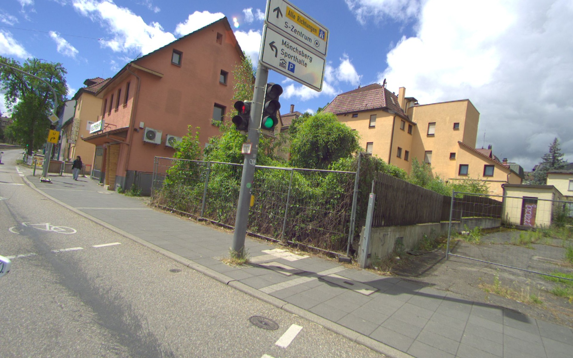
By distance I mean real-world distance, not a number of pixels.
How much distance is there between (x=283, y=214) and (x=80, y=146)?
32.9 meters

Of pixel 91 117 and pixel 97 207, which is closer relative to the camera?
pixel 97 207

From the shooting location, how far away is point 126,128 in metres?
15.4

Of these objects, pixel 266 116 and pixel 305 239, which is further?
pixel 305 239

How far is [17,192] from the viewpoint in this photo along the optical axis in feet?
37.1

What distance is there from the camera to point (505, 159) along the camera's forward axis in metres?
48.8

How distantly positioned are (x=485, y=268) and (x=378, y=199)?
4.17 meters

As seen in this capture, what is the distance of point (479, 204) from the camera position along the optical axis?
1781 cm

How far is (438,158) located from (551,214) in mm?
13991

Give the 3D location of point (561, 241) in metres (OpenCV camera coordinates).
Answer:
(15.86, 3.04, 17.06)

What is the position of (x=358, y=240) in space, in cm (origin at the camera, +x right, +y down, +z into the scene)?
(158, 115, 655)

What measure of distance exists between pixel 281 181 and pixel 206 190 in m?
3.02

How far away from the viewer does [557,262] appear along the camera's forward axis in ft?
34.7

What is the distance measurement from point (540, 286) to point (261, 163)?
25.5ft

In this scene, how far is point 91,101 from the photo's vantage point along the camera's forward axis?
3194cm

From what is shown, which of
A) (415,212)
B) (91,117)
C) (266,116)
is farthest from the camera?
(91,117)

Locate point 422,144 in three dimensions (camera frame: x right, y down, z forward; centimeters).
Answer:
(1575, -476, 3454)

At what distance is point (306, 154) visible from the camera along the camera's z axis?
1231cm

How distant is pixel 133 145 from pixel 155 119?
1.81 m

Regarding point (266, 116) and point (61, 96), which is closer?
point (266, 116)

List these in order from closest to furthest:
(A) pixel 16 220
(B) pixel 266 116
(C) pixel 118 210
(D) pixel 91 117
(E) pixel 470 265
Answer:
(B) pixel 266 116
(A) pixel 16 220
(E) pixel 470 265
(C) pixel 118 210
(D) pixel 91 117

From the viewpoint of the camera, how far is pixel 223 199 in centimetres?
946

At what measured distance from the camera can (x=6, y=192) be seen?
35.4 feet
